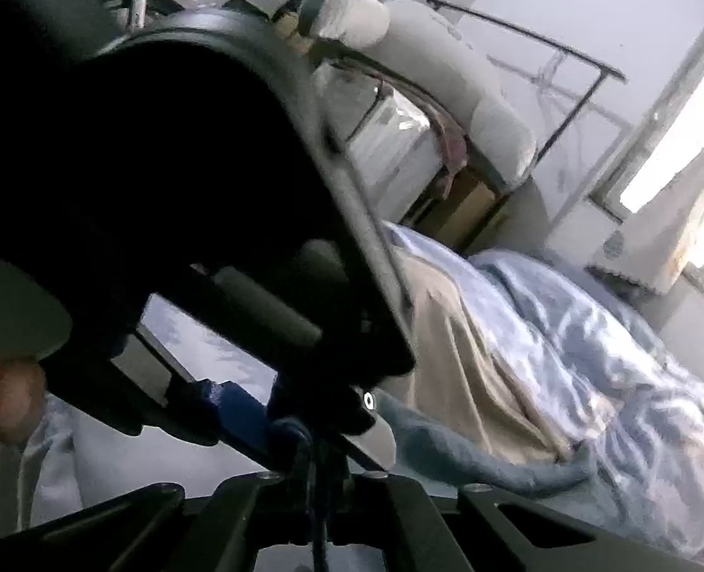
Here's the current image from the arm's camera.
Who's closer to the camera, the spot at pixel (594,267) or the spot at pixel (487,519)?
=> The spot at pixel (487,519).
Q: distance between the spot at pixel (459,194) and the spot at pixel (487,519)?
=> Around 145.0 centimetres.
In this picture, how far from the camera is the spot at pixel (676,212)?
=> Around 116.5 centimetres.
